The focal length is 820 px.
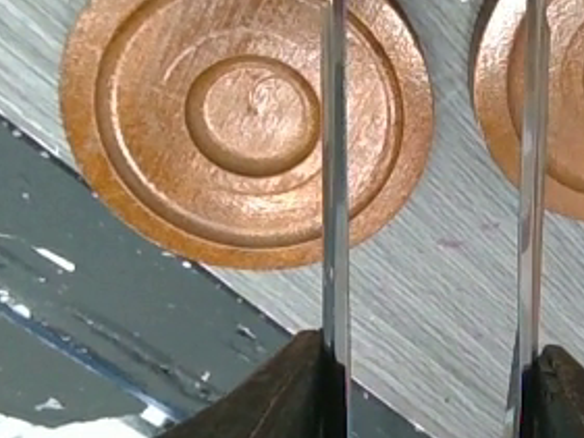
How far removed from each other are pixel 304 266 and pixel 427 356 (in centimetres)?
6.4

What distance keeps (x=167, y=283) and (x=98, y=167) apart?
0.182 ft

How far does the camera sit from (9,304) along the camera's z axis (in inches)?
12.00

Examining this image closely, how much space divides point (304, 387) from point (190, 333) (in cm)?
19.9

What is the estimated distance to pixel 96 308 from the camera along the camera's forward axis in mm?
305

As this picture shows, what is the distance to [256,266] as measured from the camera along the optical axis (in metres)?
0.281

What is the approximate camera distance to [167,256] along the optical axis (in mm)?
292

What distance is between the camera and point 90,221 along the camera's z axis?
0.936 ft

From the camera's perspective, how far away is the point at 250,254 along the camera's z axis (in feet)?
0.913

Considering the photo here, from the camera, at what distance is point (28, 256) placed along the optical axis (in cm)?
29.3

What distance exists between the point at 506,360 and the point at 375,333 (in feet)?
0.181

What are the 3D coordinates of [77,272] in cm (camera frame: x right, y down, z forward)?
(-7.2, 1.9, 29.7)

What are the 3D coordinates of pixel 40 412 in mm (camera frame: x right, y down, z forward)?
(-95, 75, 331)

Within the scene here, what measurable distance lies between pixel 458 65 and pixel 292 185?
6.5 cm

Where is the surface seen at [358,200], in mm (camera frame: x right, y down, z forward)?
(22, -6, 264)

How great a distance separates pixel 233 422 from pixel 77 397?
0.241 meters

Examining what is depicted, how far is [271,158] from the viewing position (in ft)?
0.859

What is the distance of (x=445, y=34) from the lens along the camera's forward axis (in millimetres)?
244
